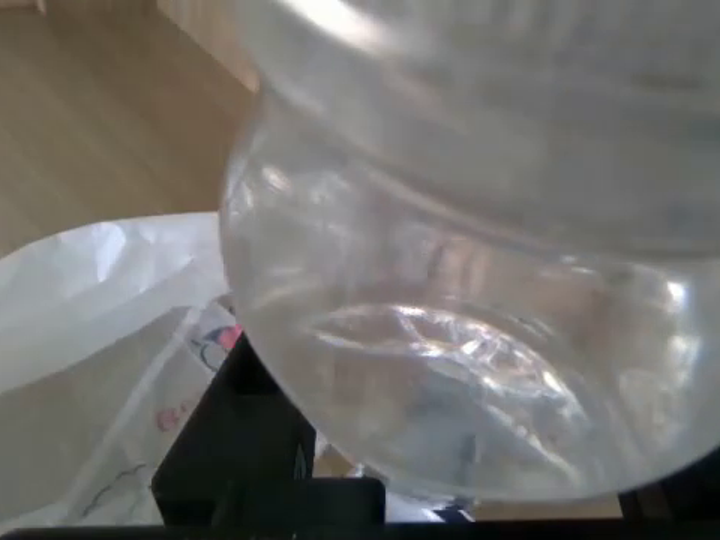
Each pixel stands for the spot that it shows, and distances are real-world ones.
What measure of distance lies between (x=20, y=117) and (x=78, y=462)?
36.9 cm

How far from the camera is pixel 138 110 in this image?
597 mm

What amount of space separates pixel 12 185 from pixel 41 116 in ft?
0.35

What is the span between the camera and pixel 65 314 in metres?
0.36

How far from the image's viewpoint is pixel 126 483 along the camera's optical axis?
347mm

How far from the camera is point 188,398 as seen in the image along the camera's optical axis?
0.40 meters

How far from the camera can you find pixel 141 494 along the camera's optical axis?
33.9 centimetres

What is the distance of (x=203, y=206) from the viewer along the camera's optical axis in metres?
0.53

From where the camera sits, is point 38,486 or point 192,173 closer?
point 38,486

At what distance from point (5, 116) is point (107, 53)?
17.9 centimetres

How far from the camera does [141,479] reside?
0.35 meters

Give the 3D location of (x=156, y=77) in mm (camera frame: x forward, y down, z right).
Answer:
(653, -250, -261)

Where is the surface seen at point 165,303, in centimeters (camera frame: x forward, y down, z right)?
(40.8, 2.7, -15.5)

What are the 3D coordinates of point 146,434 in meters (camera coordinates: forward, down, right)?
(0.369, 0.120, -0.155)

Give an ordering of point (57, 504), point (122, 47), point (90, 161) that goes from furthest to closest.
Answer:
point (122, 47) → point (90, 161) → point (57, 504)

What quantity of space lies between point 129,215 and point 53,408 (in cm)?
20.1

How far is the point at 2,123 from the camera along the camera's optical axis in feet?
1.67

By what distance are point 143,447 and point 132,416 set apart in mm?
25

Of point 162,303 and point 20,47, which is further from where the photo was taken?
point 20,47

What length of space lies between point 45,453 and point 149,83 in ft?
1.54

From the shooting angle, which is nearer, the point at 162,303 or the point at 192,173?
the point at 162,303

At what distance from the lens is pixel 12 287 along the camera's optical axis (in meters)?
0.33

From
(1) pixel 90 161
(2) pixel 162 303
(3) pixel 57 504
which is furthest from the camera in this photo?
(1) pixel 90 161
